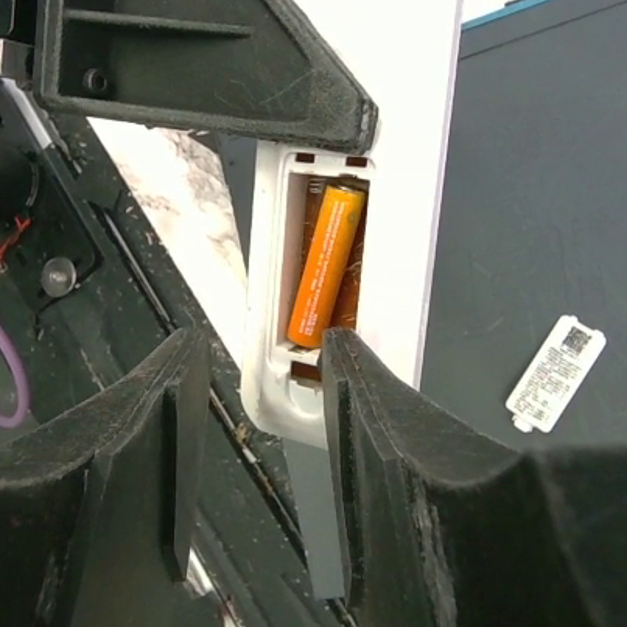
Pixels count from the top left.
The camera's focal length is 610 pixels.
1. Please estimate the real-world length of the orange battery at (339, 218), taking its longest visible dimension. Report lengths in cm. Round it. Answer in JSON.
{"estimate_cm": 4}
